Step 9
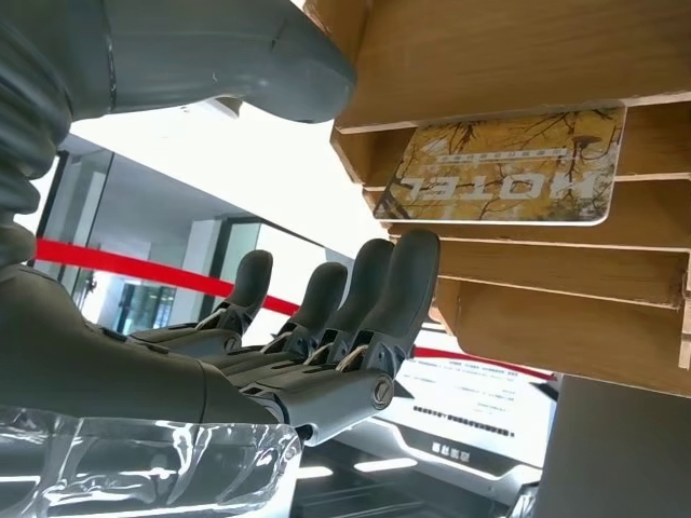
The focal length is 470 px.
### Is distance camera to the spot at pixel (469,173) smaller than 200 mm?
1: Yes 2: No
1

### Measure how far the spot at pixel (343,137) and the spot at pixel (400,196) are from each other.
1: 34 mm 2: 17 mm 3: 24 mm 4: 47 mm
4

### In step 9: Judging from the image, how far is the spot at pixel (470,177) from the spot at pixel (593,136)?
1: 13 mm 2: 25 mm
2

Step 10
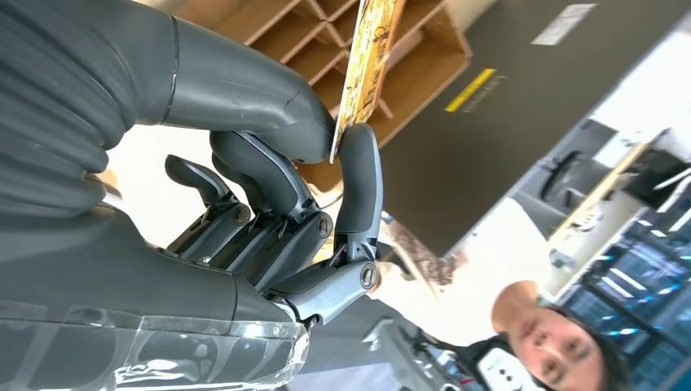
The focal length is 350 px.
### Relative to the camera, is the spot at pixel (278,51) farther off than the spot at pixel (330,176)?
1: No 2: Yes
1

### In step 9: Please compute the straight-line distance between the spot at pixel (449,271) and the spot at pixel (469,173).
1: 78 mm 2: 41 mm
1

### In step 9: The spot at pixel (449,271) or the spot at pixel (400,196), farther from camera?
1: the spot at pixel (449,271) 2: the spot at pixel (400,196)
1

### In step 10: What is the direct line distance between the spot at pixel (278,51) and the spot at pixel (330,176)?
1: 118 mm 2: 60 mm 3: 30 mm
1

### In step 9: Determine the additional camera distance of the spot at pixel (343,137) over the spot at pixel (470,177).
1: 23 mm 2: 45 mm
2

